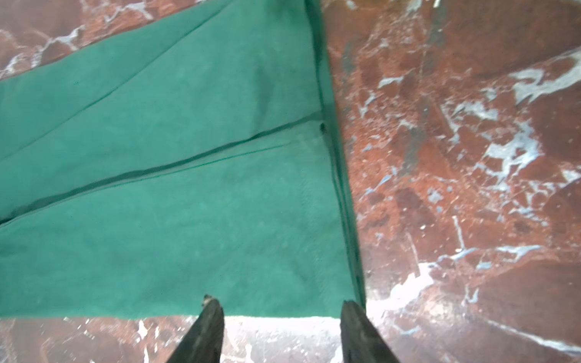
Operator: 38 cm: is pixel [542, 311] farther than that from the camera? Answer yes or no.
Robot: no
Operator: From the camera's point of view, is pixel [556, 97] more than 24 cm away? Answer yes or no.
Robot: no
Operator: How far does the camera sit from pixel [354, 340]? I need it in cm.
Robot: ~8.0 cm
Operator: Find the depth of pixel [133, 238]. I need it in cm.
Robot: ~22.8 cm
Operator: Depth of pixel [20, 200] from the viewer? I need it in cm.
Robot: ~24.8 cm
